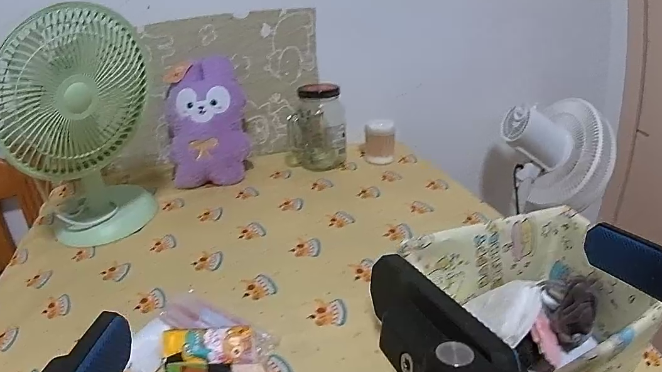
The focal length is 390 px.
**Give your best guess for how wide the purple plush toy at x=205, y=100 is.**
approximately 124 mm

